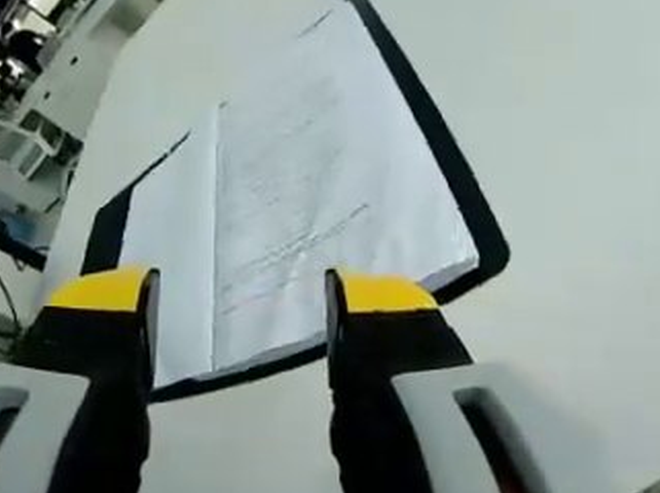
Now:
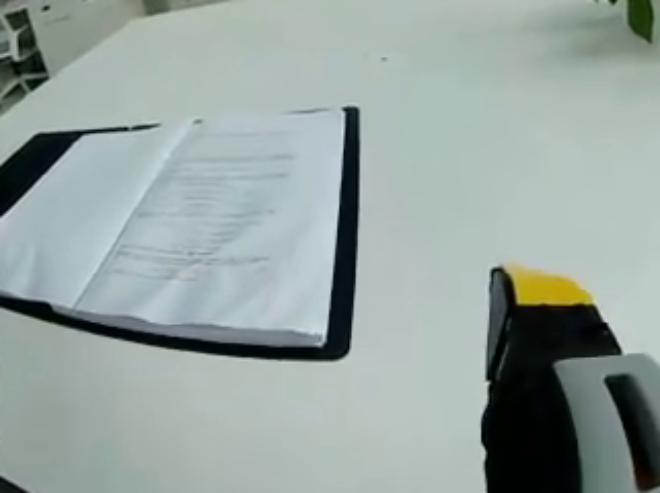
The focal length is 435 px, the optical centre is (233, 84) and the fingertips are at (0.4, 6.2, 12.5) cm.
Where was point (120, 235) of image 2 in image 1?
[215, 268]
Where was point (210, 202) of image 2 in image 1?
[279, 178]
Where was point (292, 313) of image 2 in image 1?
[428, 247]
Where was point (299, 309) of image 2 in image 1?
[432, 238]
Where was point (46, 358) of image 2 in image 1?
[206, 436]
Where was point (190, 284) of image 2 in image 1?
[306, 279]
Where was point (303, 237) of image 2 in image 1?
[389, 156]
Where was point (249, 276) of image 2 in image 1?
[360, 233]
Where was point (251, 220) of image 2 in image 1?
[328, 172]
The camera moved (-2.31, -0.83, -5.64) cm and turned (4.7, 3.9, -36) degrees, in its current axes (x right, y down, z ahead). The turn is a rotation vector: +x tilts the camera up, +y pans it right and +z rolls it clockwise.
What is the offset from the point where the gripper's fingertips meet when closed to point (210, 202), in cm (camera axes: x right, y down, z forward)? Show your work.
In image 1: (279, 178)
Lens distortion: small
Corrected for the turn = (279, 178) rotated by (-4.7, -3.9, 36) degrees = (175, 214)
Disparity in x = 175 - 210 = -35 px
Pixels from centre = 175 - 233 = -58 px
Depth = (focal length * move right - pixels from centre * move ahead) / disparity = (435 * (-2.31) - (-58) * (-5.64)) / (-35) = (-1004.85 - 327.12) / (-35) = -1331.97 / (-35) = 38.1 cm
Right of the camera ~ -2.1 cm
Down from the camera ~ 10.6 cm
Offset = (right, down, depth) - fingertips = (-2.1, 10.6, 38.1) - (0.4, 6.2, 12.5) = (-2.5, 4.4, 25.6) cm
If I closed now, would that point be between the fingertips? no
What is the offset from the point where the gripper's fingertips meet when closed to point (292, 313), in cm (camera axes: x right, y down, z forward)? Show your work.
In image 1: (428, 247)
Lens distortion: large, but it has little effect on this depth
Corrected for the turn = (428, 247) rotated by (-4.7, -3.9, 36) degrees = (257, 361)
Disparity in y = 361 - 313 = 48 px
Pixels from centre = 361 - 84 = 277 px
Depth = (focal length * move down - pixels from centre * move ahead) / disparity = (435 * (-0.83) - 277 * (-5.64)) / 48 = (-361.05 - (-1562.28)) / 48 = 1201.23 / 48 = 25.0 cm
Right of the camera ~ 3.8 cm
Down from the camera ~ 14.7 cm
Offset = (right, down, depth) - fingertips = (3.8, 14.7, 25.0) - (0.4, 6.2, 12.5) = (3.4, 8.5, 12.5) cm
If I closed now, would that point be between the fingertips? no
